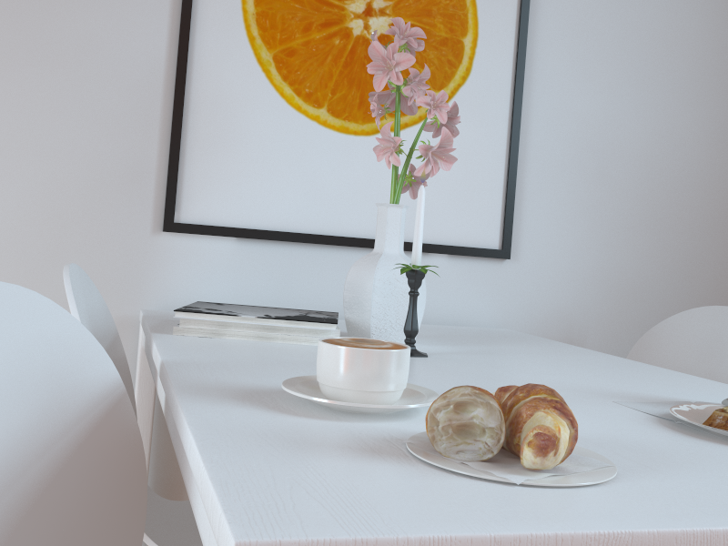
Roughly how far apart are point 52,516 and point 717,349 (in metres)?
1.38

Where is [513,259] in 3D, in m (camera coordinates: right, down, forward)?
(0.36, -0.03, 1.92)

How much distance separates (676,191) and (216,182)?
116cm

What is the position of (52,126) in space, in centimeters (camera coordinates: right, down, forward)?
(-63, -30, 159)

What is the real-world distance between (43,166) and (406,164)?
29.3 inches

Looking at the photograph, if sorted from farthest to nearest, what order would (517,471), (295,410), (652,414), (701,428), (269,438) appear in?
(652,414), (701,428), (295,410), (269,438), (517,471)

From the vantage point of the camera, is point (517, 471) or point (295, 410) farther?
point (295, 410)

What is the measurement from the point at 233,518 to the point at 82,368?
51 cm

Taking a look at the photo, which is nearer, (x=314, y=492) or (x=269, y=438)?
(x=314, y=492)

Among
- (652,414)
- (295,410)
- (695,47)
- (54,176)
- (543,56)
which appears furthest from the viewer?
(695,47)

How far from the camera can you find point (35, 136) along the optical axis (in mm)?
1586

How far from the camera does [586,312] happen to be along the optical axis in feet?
6.53

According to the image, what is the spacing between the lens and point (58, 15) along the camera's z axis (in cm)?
159

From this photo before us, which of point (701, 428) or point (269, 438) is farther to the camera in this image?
point (701, 428)

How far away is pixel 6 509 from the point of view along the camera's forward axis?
736mm

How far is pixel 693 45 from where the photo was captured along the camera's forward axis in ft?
6.72

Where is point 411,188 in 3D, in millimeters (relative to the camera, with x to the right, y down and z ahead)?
(85, -150, 1429)

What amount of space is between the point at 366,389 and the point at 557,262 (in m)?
1.28

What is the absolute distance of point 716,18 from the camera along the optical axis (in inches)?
81.3

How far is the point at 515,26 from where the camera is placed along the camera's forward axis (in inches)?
74.1

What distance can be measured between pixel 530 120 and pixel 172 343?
1109 millimetres

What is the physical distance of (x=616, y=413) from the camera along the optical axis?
906mm

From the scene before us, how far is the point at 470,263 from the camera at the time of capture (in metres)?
1.89
